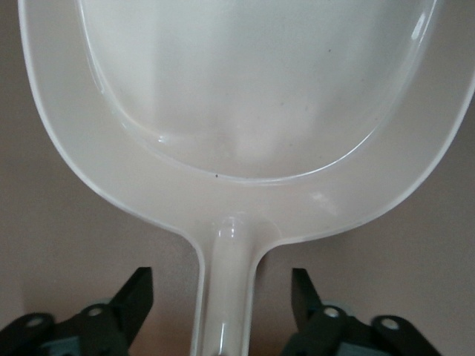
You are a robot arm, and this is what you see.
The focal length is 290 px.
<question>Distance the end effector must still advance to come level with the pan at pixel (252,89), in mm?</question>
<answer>27</answer>
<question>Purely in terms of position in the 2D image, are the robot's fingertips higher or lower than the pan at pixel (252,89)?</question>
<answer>lower</answer>
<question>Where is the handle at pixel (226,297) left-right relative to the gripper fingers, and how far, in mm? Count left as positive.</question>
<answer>-3</answer>
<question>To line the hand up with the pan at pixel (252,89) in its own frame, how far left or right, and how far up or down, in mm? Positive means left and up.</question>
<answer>(-18, 118)</answer>
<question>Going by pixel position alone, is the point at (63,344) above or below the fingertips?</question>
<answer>below</answer>
